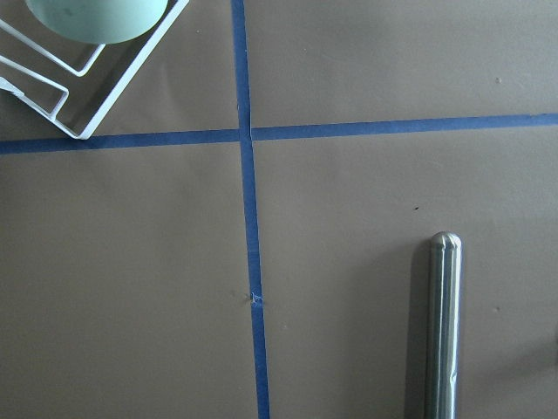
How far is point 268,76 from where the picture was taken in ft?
1.03

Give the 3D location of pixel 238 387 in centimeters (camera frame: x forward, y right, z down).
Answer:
(34.0, -3.4, 14.7)

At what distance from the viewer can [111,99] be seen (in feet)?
1.00

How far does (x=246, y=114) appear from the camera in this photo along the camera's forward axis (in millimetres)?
316

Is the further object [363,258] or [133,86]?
[363,258]

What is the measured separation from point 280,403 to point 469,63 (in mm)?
320

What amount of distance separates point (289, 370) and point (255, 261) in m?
0.10

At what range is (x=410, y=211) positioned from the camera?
33.4 cm

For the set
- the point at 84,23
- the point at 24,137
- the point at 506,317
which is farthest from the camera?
the point at 506,317

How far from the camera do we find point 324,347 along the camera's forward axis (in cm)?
34.1

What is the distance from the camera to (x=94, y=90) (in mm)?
306

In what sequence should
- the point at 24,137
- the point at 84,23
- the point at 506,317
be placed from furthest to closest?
the point at 506,317, the point at 24,137, the point at 84,23

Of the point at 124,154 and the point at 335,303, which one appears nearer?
the point at 124,154

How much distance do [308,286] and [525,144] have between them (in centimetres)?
21.4

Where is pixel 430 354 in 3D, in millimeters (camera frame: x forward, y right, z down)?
(338, 126, 119)

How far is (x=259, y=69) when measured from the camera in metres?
0.31

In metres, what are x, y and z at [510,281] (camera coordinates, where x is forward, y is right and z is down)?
(0.347, 0.198, 0.060)

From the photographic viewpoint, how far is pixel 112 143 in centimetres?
31.2

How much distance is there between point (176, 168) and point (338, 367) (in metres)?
0.21

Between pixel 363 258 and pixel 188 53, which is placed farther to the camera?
pixel 363 258

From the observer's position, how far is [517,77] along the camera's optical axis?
1.071 feet

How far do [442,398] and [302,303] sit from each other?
14.0cm

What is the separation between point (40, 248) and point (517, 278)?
1.289 feet
